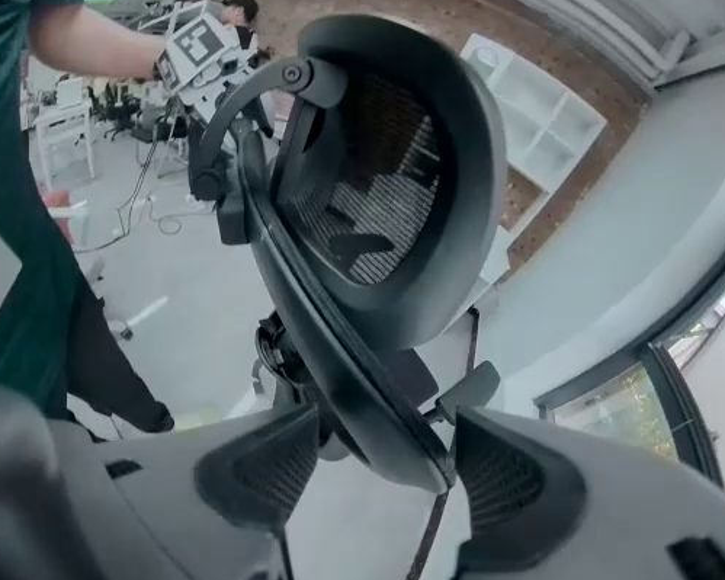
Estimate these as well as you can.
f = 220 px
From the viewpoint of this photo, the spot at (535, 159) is 3.8 feet away.
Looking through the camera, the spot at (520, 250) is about 5.3 feet away.
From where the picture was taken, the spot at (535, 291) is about 4.1 feet away.
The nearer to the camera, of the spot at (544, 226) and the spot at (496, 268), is the spot at (496, 268).
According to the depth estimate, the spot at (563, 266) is 3.5 feet from the camera.
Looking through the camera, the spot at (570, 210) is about 4.1 feet away.
